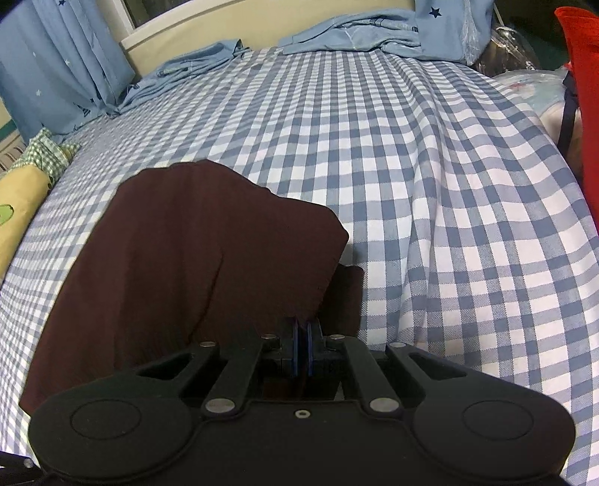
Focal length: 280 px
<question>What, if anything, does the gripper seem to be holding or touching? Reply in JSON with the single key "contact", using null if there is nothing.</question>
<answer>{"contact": "dark brown cloth item"}</answer>
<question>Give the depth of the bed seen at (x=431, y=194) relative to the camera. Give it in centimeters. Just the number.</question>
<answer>25.1</answer>
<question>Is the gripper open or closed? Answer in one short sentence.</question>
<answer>The gripper is closed or very nearly closed.</answer>
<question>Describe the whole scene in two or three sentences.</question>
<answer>A black gripper reaches in from the bottom of the photo towards a dark brown piece of clothing or cloth on a bed with a blue-and-white checked sheet. Light blue curtains with dark stars hang at the far side, and their ends lie on the bed. Part of a yellow and green pillow shows at the left edge, and something bright red is at the right edge.</answer>
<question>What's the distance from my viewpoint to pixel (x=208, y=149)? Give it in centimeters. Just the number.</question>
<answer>43.1</answer>
